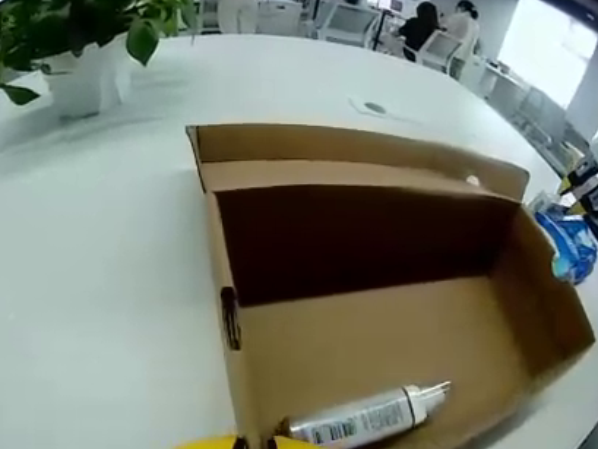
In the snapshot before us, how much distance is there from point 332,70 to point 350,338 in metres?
0.632

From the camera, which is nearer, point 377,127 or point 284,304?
point 284,304

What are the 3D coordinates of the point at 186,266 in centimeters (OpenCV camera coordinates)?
(-9.0, 3.2, 23.4)

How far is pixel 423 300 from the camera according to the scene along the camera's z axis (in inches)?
9.98

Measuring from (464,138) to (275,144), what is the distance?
458 mm

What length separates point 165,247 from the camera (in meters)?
0.243

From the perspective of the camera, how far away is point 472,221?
0.828ft

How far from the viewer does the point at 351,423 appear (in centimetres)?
14.6

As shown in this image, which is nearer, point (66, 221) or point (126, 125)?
point (66, 221)

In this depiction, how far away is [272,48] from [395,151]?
21.95 inches

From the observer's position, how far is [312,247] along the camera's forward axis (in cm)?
21.4

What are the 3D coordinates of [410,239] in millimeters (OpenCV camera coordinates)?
(90, 8, 240)

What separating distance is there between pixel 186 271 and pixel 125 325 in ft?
0.214

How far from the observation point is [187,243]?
250mm

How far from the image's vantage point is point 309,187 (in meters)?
0.179

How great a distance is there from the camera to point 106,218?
0.254 metres

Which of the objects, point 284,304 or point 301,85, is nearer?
point 284,304

